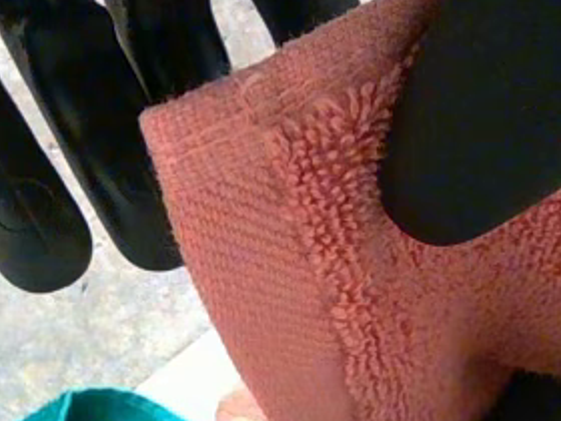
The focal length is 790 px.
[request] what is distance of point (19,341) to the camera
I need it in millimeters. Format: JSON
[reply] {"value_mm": 650}
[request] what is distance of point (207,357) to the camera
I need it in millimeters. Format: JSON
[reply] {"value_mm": 647}
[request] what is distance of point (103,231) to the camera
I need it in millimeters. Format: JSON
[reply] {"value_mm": 678}
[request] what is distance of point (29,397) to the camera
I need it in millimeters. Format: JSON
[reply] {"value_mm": 654}
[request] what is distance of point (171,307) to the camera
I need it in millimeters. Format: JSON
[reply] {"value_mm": 696}
